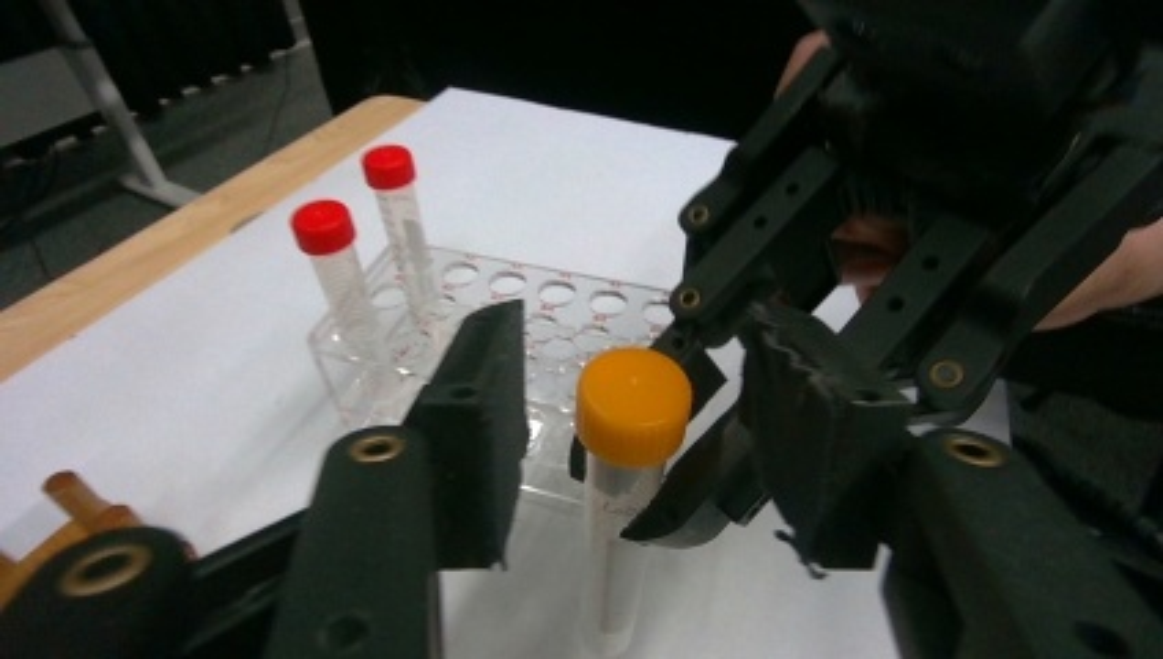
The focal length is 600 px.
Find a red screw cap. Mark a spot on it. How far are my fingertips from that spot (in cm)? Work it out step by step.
Where the fingertips would meet: pixel (632, 370), depth ~ 11.4 cm
Red screw cap: pixel (322, 221), depth ~ 21.1 cm
Forward = object depth - fingertip depth = 21.1 - 11.4 = 9.7 cm
Right of the fingertips ~ -10.2 cm
Down from the fingertips ~ -4.6 cm
Total distance = sqrt(forward**2 + right**2 + down**2) = sqrt(9.7**2 + (-10.2)**2 + (-4.6)**2) = 14.8 cm
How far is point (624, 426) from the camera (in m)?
0.102
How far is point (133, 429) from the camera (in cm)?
30.2
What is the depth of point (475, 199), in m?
0.458
